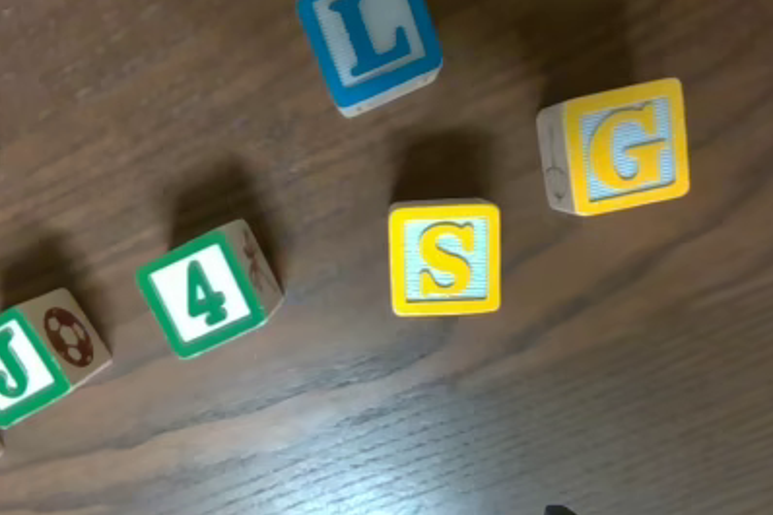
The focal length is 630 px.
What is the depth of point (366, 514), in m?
0.230
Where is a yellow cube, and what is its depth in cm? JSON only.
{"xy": [614, 131], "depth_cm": 16.2}
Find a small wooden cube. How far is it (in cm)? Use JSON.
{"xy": [214, 294], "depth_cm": 18.1}
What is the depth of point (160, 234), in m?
0.208
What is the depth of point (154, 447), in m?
0.229
